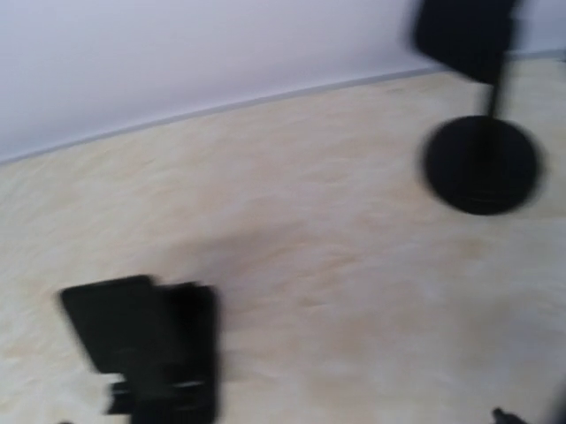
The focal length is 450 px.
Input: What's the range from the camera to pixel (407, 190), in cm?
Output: about 39.0 centimeters
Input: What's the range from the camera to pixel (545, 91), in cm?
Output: about 43.3 centimeters
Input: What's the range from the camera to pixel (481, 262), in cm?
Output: about 33.1 centimeters
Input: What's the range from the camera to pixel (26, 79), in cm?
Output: about 49.3 centimeters
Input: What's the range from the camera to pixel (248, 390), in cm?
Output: about 30.8 centimeters
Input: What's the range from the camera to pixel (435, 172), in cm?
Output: about 38.5 centimeters
